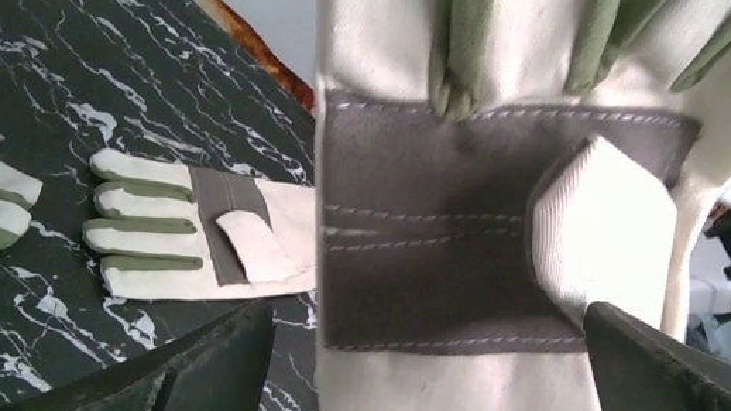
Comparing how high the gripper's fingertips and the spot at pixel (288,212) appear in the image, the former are lower.
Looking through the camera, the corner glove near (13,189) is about 38.0 cm away.
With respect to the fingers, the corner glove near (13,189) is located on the left.
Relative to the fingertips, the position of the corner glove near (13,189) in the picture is higher.
